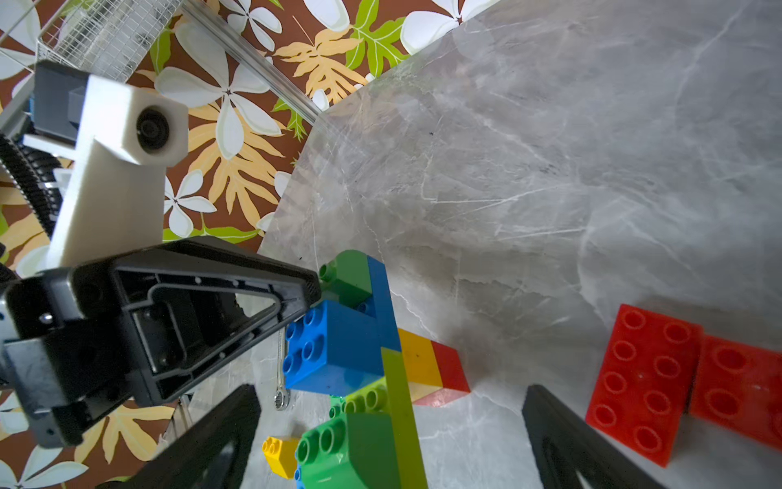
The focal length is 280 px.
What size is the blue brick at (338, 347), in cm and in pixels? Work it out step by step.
True size ≈ 4.7 cm
Edge pixels: (288, 344), (380, 351)
Size in the image = √((380 - 288)² + (351 - 344)²) = 92 px
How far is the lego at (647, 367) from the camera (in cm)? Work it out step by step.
True size ≈ 6.2 cm
Edge pixels: (625, 444), (663, 316)
Size in the image = √((663 - 625)² + (444 - 316)²) = 134 px
Depth = focal length · true size / size in the image = 280 · 6.2 / 134 = 13.0 cm
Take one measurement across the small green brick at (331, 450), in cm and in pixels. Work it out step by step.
True size ≈ 4.2 cm
Edge pixels: (296, 450), (394, 450)
Size in the image = 394 - 296 = 98 px
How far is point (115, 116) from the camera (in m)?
0.115
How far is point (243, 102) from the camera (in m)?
0.684
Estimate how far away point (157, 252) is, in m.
0.129
